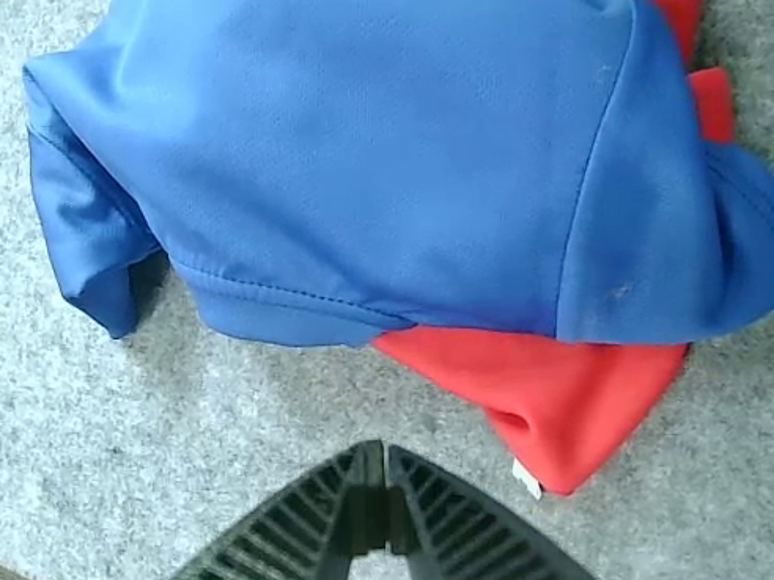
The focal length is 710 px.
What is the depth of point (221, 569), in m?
0.098
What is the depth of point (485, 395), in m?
0.251
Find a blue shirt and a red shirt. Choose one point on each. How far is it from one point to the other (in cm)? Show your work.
Blue shirt: at (425, 135), depth: about 20.1 cm
Red shirt: at (582, 403), depth: about 24.1 cm
Offset across the image: about 9.6 cm
Depth offset = 24.1 - 20.1 = 4.0 cm
Distance = sqrt(offset across the image^2 + depth offset^2) = sqrt(9.6^2 + 4.0^2) = 10.4 cm
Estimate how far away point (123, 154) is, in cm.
24.0
